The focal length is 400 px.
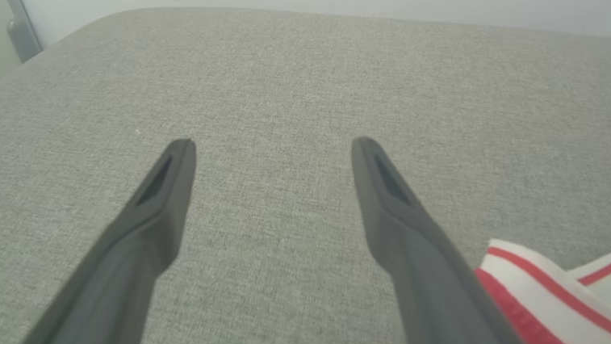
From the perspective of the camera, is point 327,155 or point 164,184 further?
point 327,155

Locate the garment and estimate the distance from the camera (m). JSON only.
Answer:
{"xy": [580, 329], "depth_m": 0.138}

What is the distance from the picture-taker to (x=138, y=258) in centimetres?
7.1

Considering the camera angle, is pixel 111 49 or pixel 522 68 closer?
pixel 522 68

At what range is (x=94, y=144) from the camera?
0.263 meters

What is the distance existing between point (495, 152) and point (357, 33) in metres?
0.201

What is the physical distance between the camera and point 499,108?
281 millimetres

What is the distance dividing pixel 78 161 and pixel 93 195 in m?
0.036

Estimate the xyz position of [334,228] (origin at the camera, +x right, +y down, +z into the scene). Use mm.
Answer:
(14, 29, 213)

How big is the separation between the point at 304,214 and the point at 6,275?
155mm

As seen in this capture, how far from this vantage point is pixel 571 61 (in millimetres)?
340

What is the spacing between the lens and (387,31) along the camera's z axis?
1.300 ft

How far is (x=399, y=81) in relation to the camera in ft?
1.018

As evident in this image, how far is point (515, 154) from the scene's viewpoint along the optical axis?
0.248 meters

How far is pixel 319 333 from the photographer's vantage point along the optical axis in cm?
17.9

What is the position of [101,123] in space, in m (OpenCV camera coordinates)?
(-0.150, -0.035, 0.280)

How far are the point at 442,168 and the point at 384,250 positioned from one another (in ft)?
0.550

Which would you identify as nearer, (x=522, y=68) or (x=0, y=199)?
(x=0, y=199)
